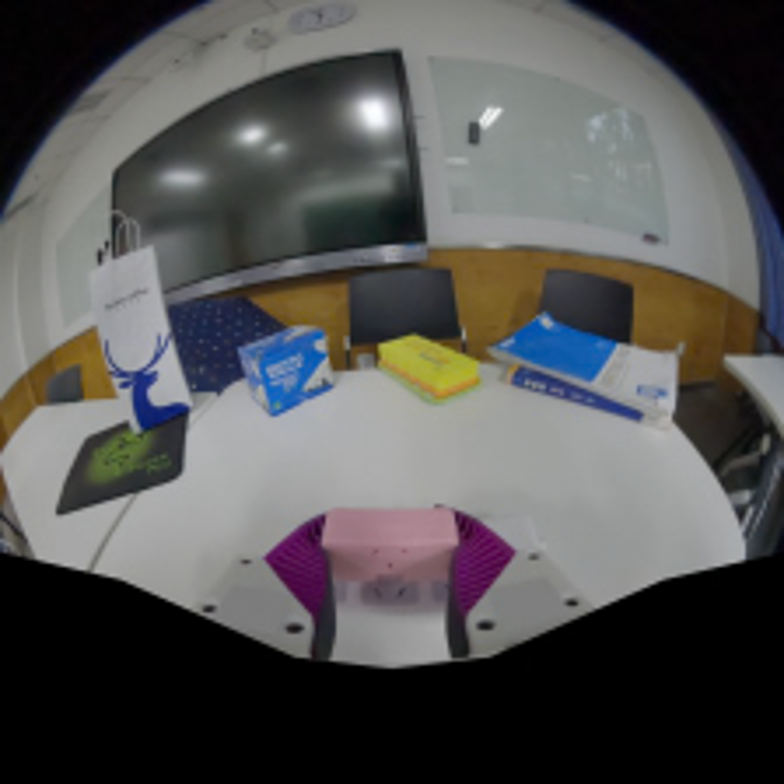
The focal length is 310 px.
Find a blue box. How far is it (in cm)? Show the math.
Pixel: (288, 369)
Edge pixels: (277, 337), (303, 402)
Apparent span = sqrt((303 - 277)^2 + (402 - 337)^2) = 70 px
True span ≈ 9.9 cm
Distance from the camera = focal length * true span / apparent span = 310 * 9.9 / 70 = 43.8 cm
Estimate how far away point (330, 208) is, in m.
1.13
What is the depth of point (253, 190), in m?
1.07
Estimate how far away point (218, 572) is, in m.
0.19
